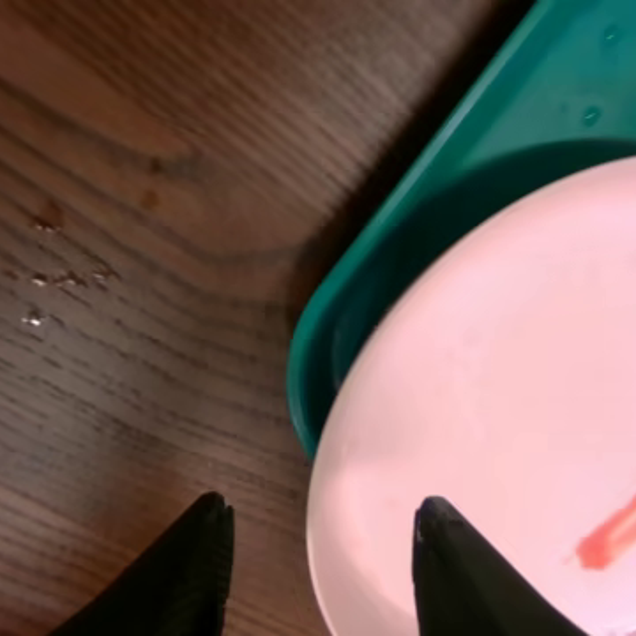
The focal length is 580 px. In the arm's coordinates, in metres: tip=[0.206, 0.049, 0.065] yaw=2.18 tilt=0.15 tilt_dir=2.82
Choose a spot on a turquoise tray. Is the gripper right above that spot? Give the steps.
Turquoise tray: at (622, 78)
Going straight down, the gripper lands at: (292, 350)
Error right in the picture: about 0.086 m
Error up in the picture: about 0.073 m
Picture right, in the arm's axes = (cos(yaw), sin(yaw)) = (cos(2.18), sin(2.18)) = (-0.572, 0.820)
Picture up, in the arm's axes = (-sin(yaw), cos(yaw)) = (-0.820, -0.572)
Move = error right * picture right + error up * picture up = 0.086 * (-0.572, 0.820) + 0.073 * (-0.820, -0.572) = (-0.109, 0.029) m
Goal = tip + move = (0.206, 0.049) + (-0.109, 0.029) = (0.097, 0.078) m
Distance to move = sqrt((-0.109)^2 + 0.029^2) = 0.113 m
Lined up (within 0.02 m)? 0.113 >= 0.02, so no
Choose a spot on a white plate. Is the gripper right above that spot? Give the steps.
White plate: at (629, 352)
Going straight down, the gripper lands at: (292, 350)
Error right in the picture: about 0.099 m
Error up in the picture: about -0.002 m
Picture right, in the arm's axes = (cos(yaw), sin(yaw)) = (cos(2.18), sin(2.18)) = (-0.572, 0.820)
Picture up, in the arm's axes = (-sin(yaw), cos(yaw)) = (-0.820, -0.572)
Move = error right * picture right + error up * picture up = 0.099 * (-0.572, 0.820) + (-0.002) * (-0.820, -0.572) = (-0.055, 0.082) m
Goal = tip + move = (0.206, 0.049) + (-0.055, 0.082) = (0.151, 0.131) m
Distance to move = sqrt((-0.055)^2 + 0.082^2) = 0.099 m
Lined up (within 0.02 m)? 0.099 >= 0.02, so no
